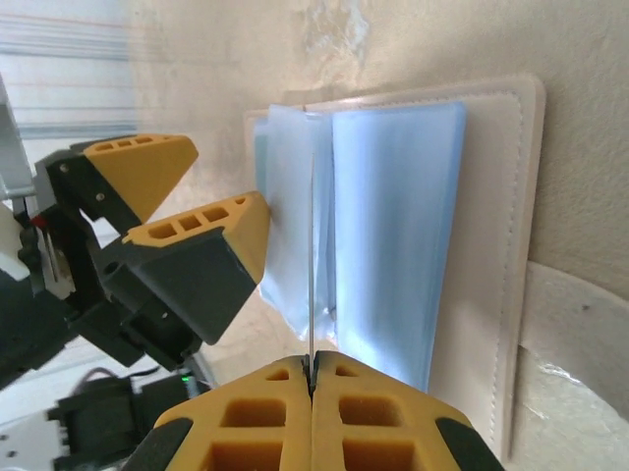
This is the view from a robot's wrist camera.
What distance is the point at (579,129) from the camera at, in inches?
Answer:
3.1 inches
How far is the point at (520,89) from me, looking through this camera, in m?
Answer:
0.088 metres
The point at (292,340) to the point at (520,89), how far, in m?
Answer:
0.174 metres
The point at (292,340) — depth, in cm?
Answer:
22.1 centimetres
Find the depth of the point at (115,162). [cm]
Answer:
23.3 centimetres
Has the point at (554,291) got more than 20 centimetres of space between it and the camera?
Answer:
no
